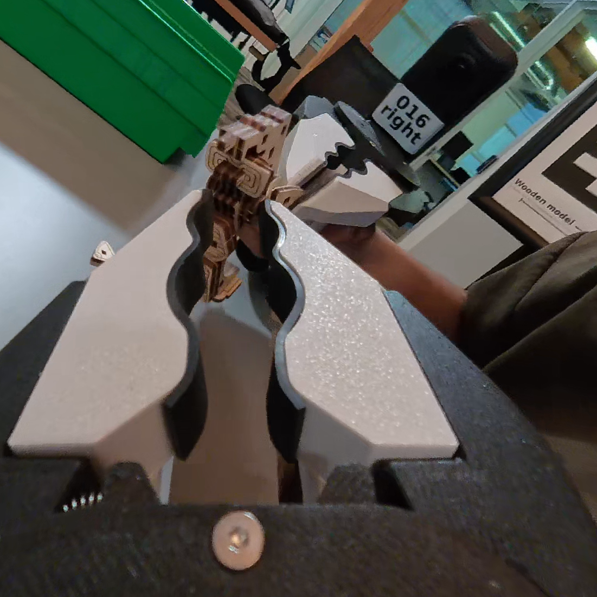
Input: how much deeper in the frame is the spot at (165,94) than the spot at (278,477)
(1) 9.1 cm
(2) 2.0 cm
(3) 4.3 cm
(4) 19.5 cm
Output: 1
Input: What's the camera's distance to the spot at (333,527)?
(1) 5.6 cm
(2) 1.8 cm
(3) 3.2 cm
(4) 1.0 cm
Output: 1
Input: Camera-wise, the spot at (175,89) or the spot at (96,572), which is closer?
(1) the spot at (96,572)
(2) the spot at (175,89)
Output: 1
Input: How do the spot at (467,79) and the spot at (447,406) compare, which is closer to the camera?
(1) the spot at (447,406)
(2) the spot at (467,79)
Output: 1
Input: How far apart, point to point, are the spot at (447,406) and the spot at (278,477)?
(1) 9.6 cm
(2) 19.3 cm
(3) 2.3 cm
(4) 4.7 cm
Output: 2
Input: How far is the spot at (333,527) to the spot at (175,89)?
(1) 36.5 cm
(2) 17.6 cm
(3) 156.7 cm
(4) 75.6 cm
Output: 1
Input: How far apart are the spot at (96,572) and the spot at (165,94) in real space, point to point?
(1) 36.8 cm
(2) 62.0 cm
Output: 1
